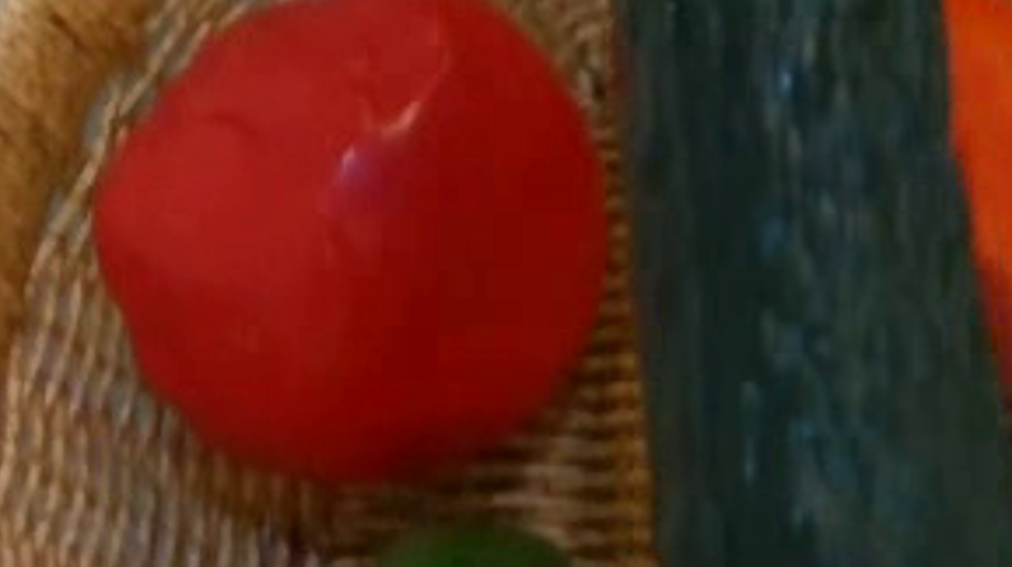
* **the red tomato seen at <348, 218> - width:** 3 inches
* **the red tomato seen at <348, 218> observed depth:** 12 inches
